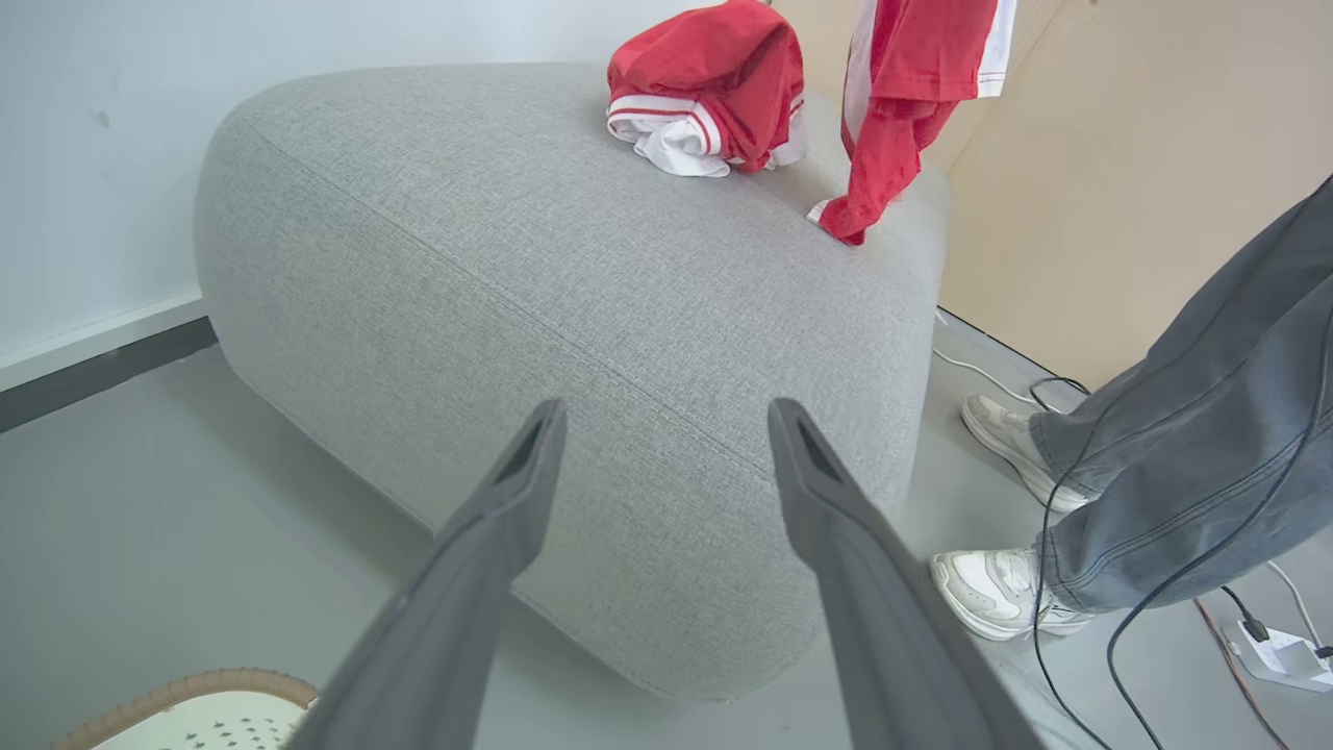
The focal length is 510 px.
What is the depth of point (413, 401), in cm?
31.8
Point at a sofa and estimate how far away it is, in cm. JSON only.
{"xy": [521, 261], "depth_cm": 29.9}
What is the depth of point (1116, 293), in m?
1.22
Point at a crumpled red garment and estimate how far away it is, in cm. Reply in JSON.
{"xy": [709, 93], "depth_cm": 38.3}
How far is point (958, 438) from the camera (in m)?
1.04
